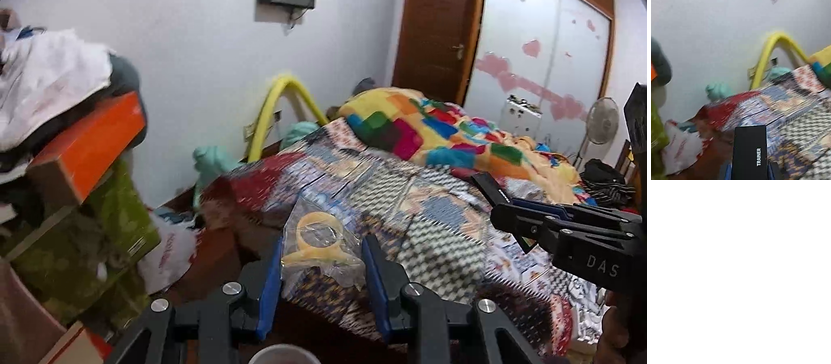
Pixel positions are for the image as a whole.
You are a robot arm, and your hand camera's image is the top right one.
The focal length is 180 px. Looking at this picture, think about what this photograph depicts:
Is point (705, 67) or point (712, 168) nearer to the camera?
point (712, 168)

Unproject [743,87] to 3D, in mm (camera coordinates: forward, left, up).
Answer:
(1476, -22, 25)

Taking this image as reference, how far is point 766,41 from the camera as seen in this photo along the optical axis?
1437 mm

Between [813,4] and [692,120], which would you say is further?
[813,4]

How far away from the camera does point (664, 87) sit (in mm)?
1125

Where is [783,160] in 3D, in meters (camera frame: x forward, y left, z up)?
(0.436, -0.114, -0.183)

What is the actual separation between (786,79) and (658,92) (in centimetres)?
82.1

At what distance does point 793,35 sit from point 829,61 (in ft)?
2.67

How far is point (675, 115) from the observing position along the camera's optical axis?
4.061 ft

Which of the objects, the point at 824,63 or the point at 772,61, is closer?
the point at 824,63

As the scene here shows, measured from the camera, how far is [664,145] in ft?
2.40

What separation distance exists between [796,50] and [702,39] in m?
0.85

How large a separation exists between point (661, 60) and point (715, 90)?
0.39 m

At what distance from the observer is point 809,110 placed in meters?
0.56

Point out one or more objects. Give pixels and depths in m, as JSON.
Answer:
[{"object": "flat black box", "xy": [749, 173], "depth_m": 0.103}]

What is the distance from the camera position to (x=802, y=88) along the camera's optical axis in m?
0.83

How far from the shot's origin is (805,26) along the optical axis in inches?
63.29

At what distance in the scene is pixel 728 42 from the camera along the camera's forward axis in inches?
50.04
